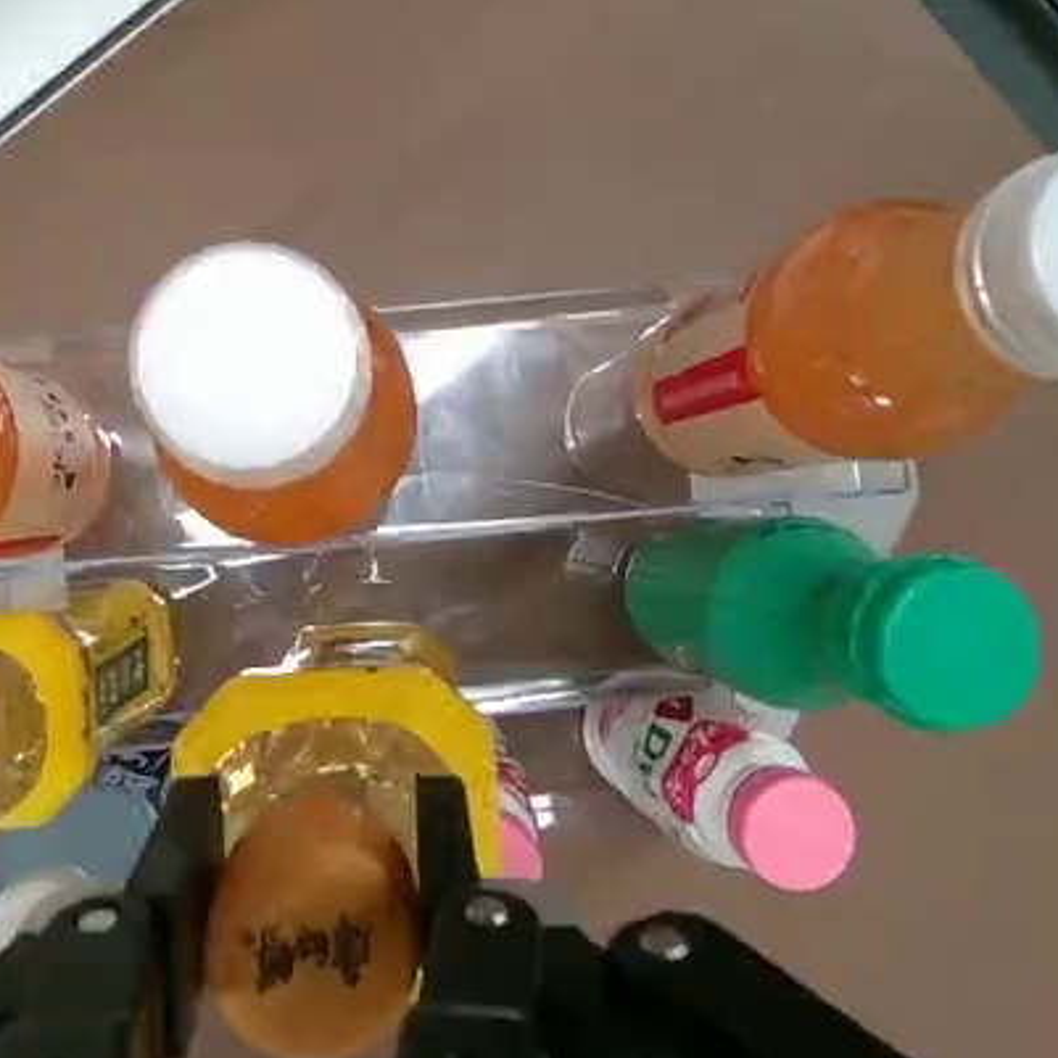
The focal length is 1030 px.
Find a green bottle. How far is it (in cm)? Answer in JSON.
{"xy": [827, 616], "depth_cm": 28.2}
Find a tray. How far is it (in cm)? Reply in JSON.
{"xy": [510, 420], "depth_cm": 36.0}
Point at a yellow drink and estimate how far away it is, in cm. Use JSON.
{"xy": [325, 742], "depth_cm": 17.1}
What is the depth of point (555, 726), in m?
0.539
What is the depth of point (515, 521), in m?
0.361
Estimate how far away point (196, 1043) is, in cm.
52.2
